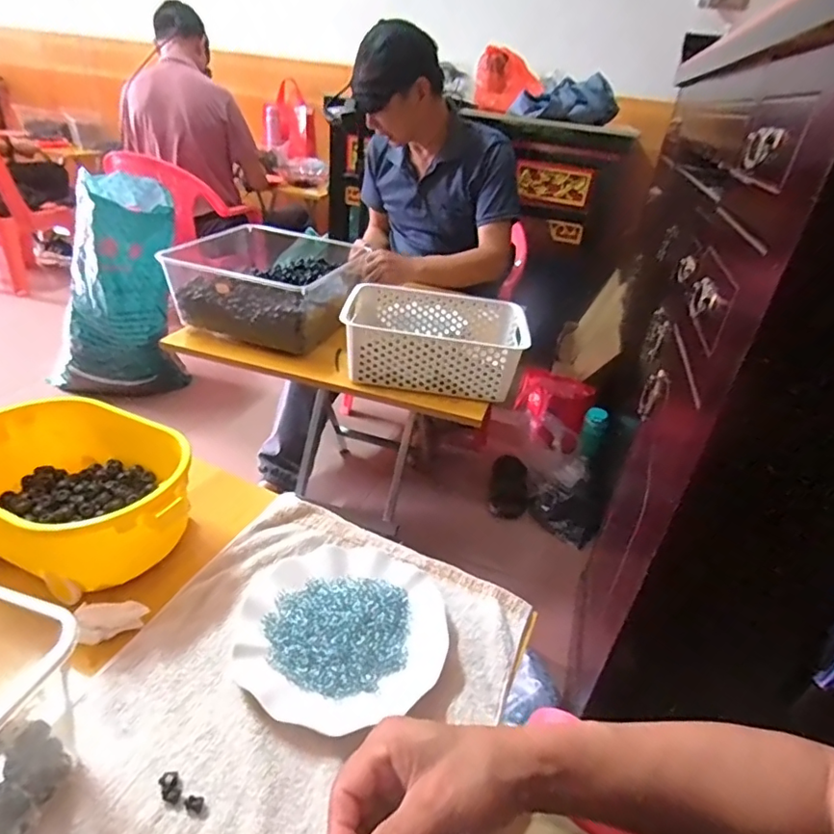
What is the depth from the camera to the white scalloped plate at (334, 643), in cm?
48.9
